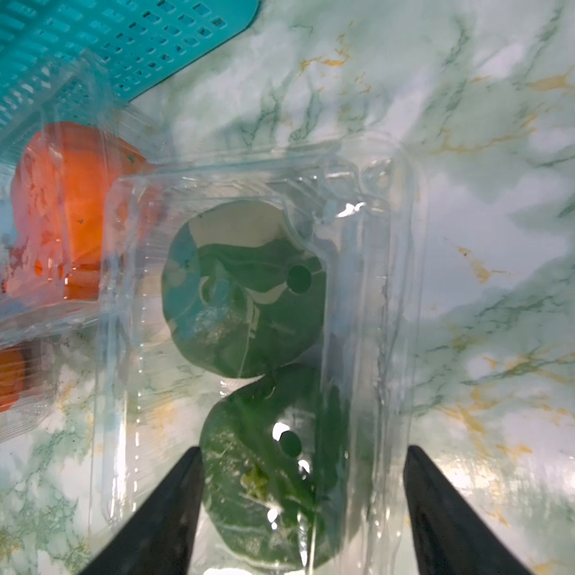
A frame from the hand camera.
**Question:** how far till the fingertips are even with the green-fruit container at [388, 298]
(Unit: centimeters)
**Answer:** Roughly 7.3 cm.

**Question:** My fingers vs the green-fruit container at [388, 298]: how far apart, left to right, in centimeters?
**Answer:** Roughly 4.4 cm right.

